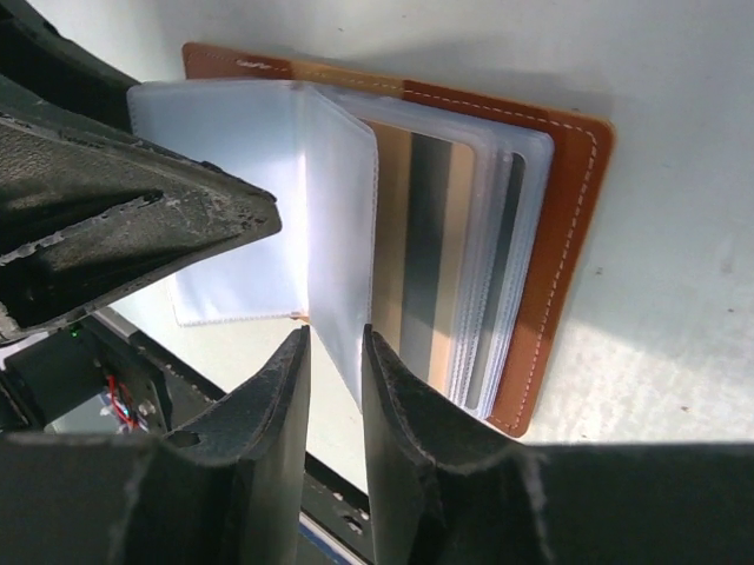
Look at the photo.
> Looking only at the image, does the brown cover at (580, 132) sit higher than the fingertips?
Yes.
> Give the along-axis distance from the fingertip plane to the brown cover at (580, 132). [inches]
0.8 in.
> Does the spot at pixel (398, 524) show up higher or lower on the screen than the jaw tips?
Lower.
